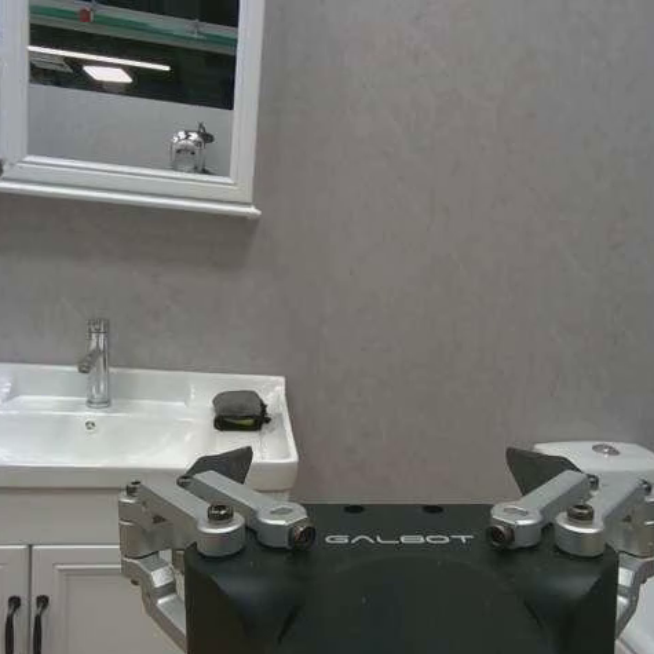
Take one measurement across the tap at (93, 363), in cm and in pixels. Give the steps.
True span: about 19.0 cm
Endpoints: (92, 318), (94, 406)
Apparent span = sqrt((94 - 92)^2 + (406 - 318)^2) = 88 px
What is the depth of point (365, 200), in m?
1.251
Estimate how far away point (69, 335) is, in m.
1.169
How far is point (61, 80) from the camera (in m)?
1.016
